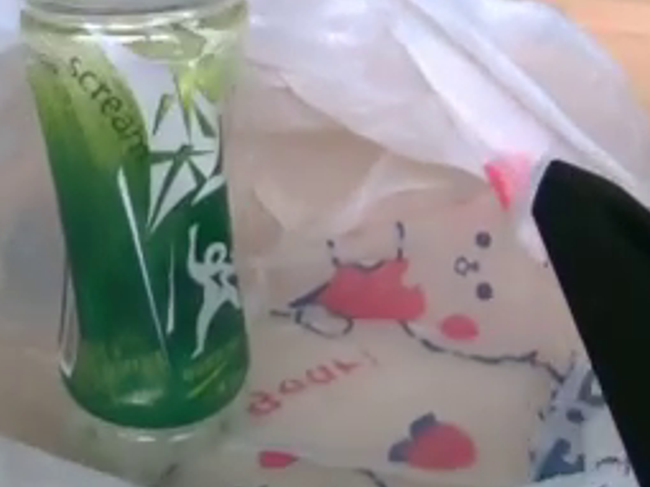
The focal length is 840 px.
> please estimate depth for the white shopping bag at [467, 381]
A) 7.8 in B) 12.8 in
B)
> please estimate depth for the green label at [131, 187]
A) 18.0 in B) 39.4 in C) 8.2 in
C)
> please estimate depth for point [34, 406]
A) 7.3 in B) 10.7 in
B)
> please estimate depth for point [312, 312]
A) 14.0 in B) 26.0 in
A)
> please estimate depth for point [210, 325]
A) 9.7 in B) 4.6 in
A)
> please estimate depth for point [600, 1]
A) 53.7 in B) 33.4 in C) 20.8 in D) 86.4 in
C)
